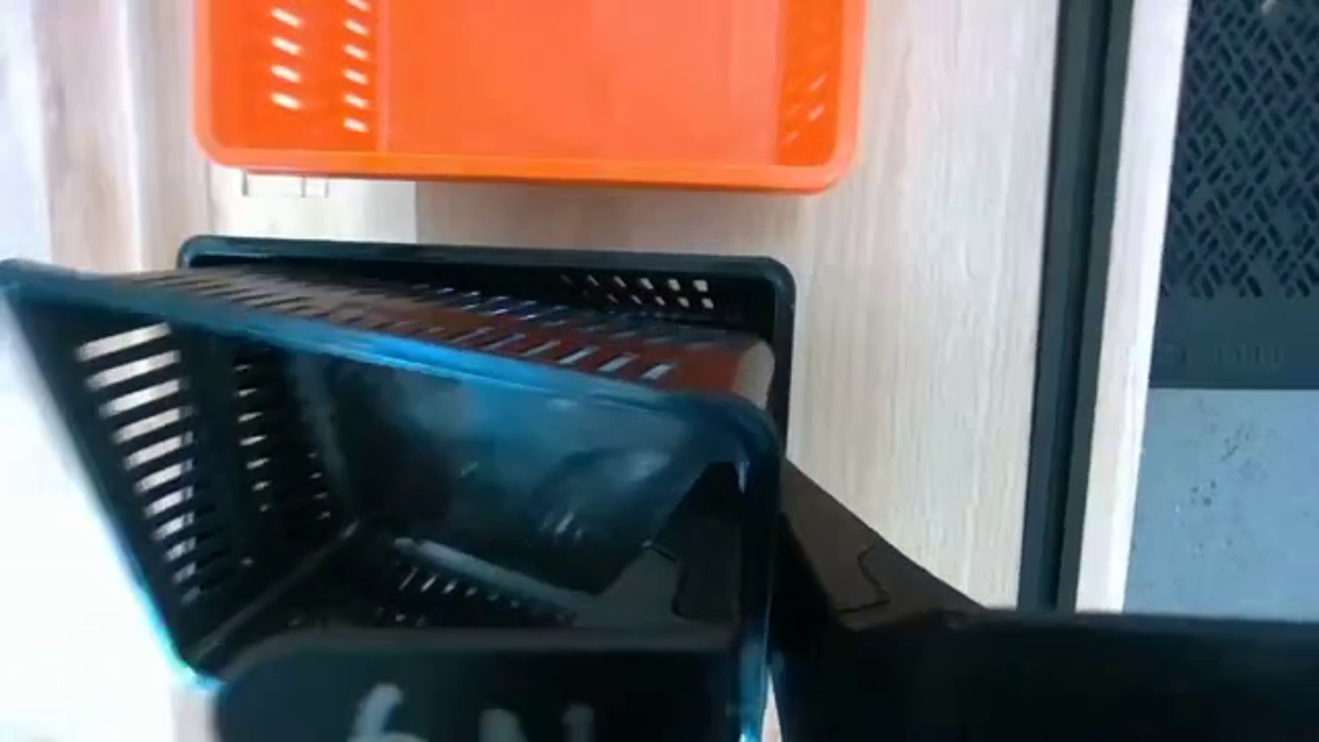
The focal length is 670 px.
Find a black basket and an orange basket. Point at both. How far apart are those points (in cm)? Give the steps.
Black basket: at (332, 450), depth ≈ 18.5 cm
Orange basket: at (580, 91), depth ≈ 20.9 cm
Gap across the image ≈ 12.8 cm
Depth gap = 20.9 - 18.5 = 2.4 cm
Distance = sqrt(gap across the image^2 + depth gap^2) = sqrt(12.8^2 + 2.4^2) = 13.0 cm
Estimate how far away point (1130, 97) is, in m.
0.219
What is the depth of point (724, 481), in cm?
9.5
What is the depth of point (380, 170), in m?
0.153
